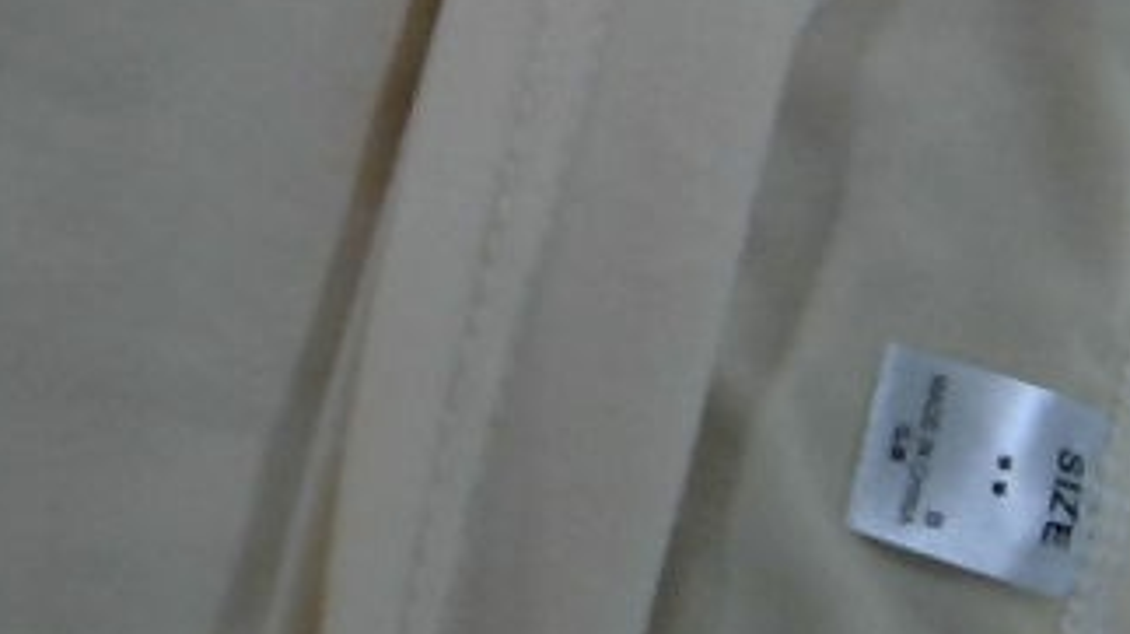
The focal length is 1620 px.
### need width of the label near x=981, y=464
No need to be exact.
25mm

### From where this photo was taken, how far away is the label near x=981, y=464? No need to be exact.
170mm

